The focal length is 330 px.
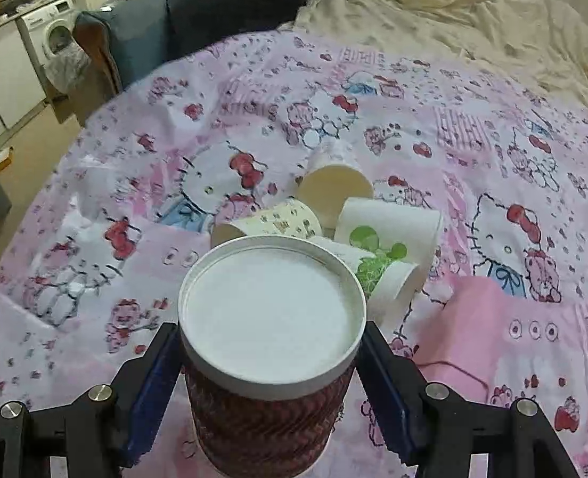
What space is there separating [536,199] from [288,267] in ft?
1.262

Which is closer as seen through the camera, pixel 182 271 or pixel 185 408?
pixel 185 408

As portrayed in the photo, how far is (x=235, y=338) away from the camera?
0.088 metres

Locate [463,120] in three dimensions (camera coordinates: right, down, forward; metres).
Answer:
(0.264, -0.182, 0.436)

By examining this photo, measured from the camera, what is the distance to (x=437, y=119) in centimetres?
43.8

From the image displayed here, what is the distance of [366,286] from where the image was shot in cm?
20.2

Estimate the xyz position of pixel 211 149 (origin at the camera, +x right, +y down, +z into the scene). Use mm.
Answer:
(-97, -107, 373)

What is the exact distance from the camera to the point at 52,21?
1625 mm

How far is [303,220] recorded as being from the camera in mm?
257

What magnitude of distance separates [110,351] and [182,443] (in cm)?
9.9

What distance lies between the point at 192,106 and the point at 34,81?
246.0 cm

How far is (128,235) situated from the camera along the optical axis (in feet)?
0.986

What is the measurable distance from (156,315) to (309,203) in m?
0.159

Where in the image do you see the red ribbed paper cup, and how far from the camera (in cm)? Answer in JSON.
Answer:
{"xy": [266, 423], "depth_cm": 9.0}

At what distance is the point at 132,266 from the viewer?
0.927 feet

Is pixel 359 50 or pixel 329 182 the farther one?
pixel 359 50

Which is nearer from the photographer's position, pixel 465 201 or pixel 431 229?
pixel 431 229

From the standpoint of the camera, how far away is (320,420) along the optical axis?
100 mm
